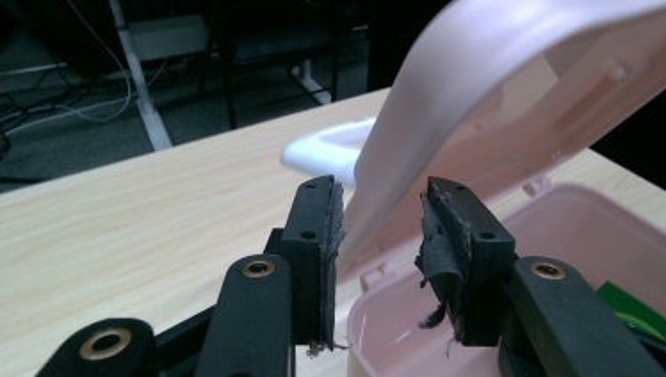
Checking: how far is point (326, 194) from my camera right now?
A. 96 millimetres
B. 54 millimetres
A

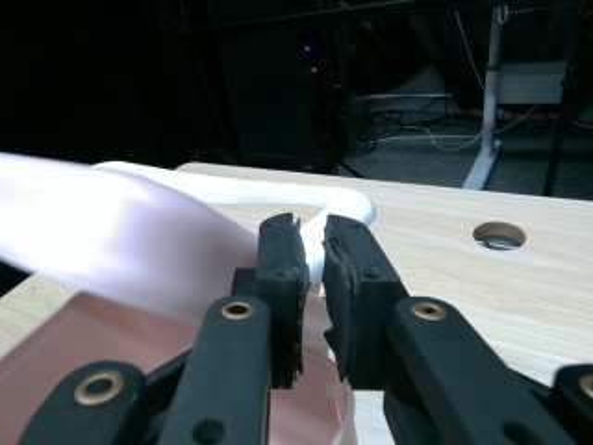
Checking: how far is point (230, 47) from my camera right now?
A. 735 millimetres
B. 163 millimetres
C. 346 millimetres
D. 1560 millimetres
D

